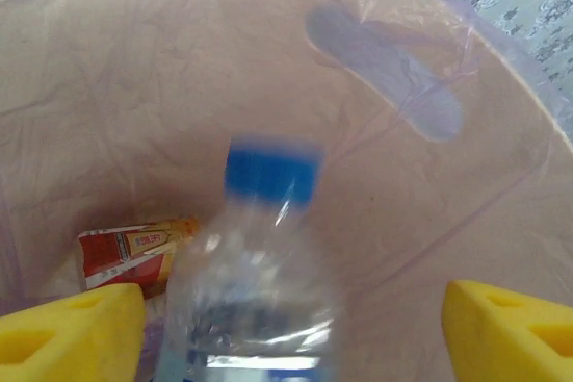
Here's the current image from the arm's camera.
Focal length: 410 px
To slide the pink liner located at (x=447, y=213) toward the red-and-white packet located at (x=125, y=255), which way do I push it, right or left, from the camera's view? left
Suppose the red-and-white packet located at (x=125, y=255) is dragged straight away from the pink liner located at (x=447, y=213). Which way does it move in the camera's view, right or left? left
